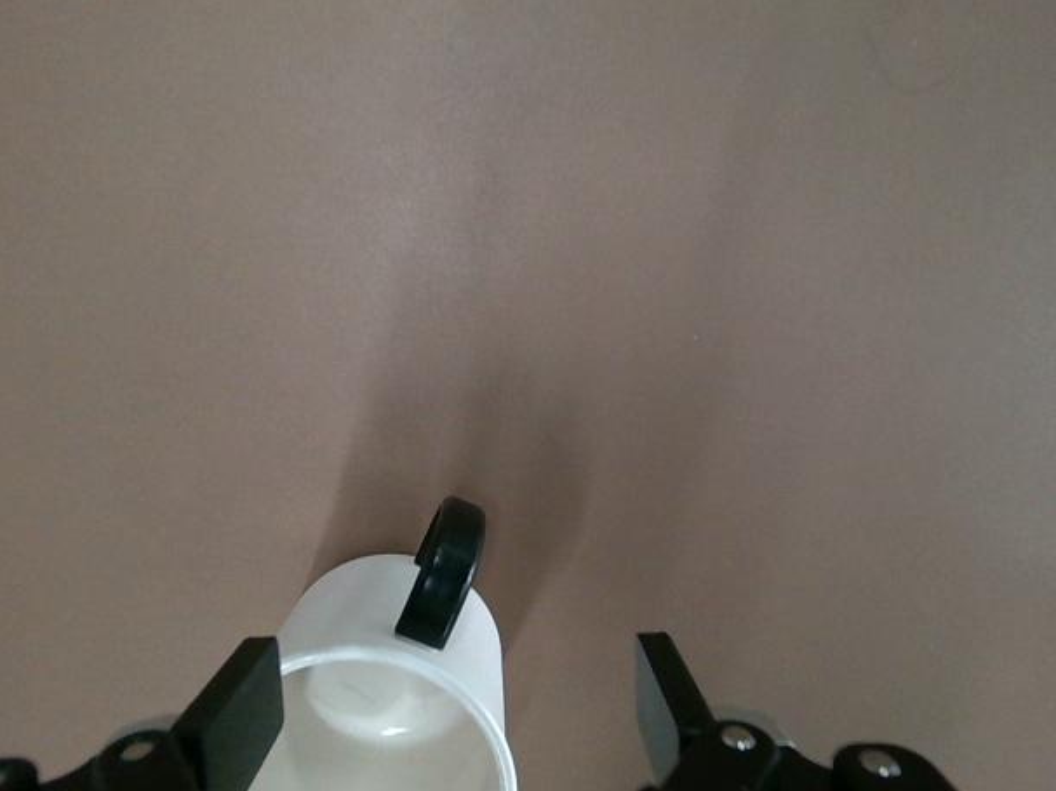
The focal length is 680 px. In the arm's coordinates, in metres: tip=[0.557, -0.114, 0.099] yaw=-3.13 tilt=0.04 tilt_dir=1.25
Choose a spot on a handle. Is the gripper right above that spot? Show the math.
Handle: pixel (451, 550)
Spot straight below the gripper: (468, 578)
Offset right in the image ≈ -0.005 m
Offset up in the image ≈ 0.008 m
Image right, in the arm's axes = (cos(yaw), sin(yaw)) = (cos(-3.13), sin(-3.13)) = (-1.000, -0.012)
Image up, in the arm's axes = (-sin(yaw), cos(yaw)) = (0.012, -1.000)
Move = offset right · image right + offset up · image up = -0.005 · (-1.000, -0.012) + 0.008 · (0.012, -1.000) = (0.005, -0.008) m
New position = tip + move = (0.557, -0.114) + (0.005, -0.008) = (0.562, -0.122) m
Distance to move = √(0.005² + (-0.008)²) = 0.009 m
Lined up (within 0.02 m)? 0.009 < 0.02, so yes
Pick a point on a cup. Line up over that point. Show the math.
Cup: pixel (388, 645)
Spot straight below the gripper: (468, 578)
Offset right in the image ≈ -0.024 m
Offset up in the image ≈ -0.019 m
Image right, in the arm's axes = (cos(yaw), sin(yaw)) = (cos(-3.13), sin(-3.13)) = (-1.000, -0.012)
Image up, in the arm's axes = (-sin(yaw), cos(yaw)) = (0.012, -1.000)
Move = offset right · image right + offset up · image up = -0.024 · (-1.000, -0.012) + (-0.019) · (0.012, -1.000) = (0.024, 0.019) m
New position = tip + move = (0.557, -0.114) + (0.024, 0.019) = (0.581, -0.095) m
Distance to move = √(0.024² + 0.019²) = 0.031 m
Lined up before the move (within 0.02 m)? 0.031 ≥ 0.02, so no
